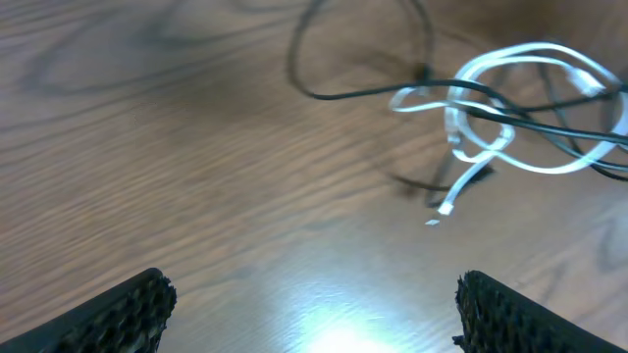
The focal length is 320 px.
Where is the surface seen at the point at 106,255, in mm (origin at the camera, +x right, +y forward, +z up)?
(-187, 281, -70)

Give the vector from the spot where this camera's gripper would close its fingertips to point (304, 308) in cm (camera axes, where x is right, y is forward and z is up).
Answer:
(-1.1, 21.0, -9.3)

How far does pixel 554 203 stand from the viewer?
1.197 feet

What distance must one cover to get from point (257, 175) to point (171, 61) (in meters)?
0.140

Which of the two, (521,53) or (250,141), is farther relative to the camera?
(521,53)

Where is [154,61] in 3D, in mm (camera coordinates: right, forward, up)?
(-157, 307, 112)

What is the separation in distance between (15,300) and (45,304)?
2.3cm

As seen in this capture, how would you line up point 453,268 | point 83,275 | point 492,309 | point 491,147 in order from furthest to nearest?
1. point 491,147
2. point 453,268
3. point 83,275
4. point 492,309

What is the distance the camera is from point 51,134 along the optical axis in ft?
0.933

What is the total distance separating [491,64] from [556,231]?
0.208 metres

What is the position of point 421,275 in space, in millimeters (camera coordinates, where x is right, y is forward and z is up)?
(108, 329, -102)

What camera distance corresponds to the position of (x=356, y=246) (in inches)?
12.62

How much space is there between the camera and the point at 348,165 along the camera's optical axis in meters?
0.328

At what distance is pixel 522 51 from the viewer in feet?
1.248

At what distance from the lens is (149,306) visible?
89 millimetres

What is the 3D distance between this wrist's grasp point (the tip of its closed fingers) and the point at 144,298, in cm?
4.7

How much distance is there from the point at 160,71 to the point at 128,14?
0.065 metres

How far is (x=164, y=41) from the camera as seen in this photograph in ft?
1.019

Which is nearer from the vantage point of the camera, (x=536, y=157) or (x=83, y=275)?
(x=83, y=275)

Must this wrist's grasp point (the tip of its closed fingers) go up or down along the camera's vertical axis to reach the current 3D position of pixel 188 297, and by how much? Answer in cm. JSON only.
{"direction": "down", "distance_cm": 7.6}

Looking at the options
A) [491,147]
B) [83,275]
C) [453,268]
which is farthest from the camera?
[491,147]

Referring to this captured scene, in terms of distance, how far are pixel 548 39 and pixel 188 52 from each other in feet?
1.383

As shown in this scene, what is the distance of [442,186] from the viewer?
0.343 meters

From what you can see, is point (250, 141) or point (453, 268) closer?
point (250, 141)

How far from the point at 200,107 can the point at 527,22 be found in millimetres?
399

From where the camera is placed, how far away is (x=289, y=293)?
304 millimetres

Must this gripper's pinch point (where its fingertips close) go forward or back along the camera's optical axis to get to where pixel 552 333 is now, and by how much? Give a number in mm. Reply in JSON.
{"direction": "back", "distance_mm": 32}
